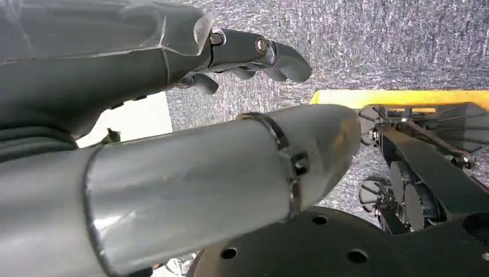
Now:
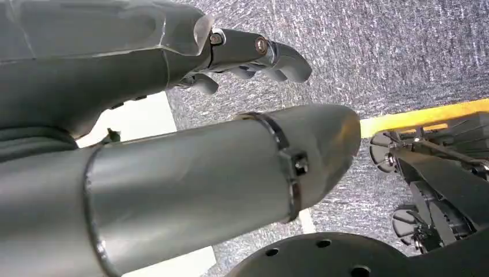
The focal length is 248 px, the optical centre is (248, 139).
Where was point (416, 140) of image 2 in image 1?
[403, 120]
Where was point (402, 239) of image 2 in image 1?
[364, 205]
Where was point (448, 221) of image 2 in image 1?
[421, 204]
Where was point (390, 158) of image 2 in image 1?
[374, 133]
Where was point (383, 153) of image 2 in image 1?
[369, 127]
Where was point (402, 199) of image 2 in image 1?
[373, 171]
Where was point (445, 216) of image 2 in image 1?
[420, 199]
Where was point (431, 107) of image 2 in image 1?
[426, 89]
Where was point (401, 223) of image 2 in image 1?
[367, 192]
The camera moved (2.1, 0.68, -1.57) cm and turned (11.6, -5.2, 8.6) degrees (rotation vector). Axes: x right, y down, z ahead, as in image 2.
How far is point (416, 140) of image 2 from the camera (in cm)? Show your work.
Match in image 1: (403, 120)
Lens distortion: small
With the camera's turn undone = (403, 120) rotated by (-11.6, 5.2, -8.6) degrees = (434, 144)
Disparity in x = 434 − 416 = 18 px
Pixels from centre = 434 − 248 = 186 px
Depth = (focal length × move right − pixels from centre × move ahead) ÷ disparity = (248 × 2.1 − 186 × (-1.57)) ÷ 18 = (520.8 − (-292.02)) ÷ 18 = 812.82 ÷ 18 = 45.2 cm
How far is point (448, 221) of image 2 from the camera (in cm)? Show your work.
Match in image 1: (421, 204)
Lens distortion: small
With the camera's turn undone = (421, 204) rotated by (-11.6, 5.2, -8.6) degrees = (484, 235)
Disparity in x = 484 − 448 = 36 px
Pixels from centre = 484 − 248 = 236 px
Depth = (focal length × move right − pixels from centre × move ahead) ÷ disparity = (248 × 2.1 − 236 × (-1.57)) ÷ 36 = (520.8 − (-370.52)) ÷ 36 = 891.32 ÷ 36 = 24.8 cm
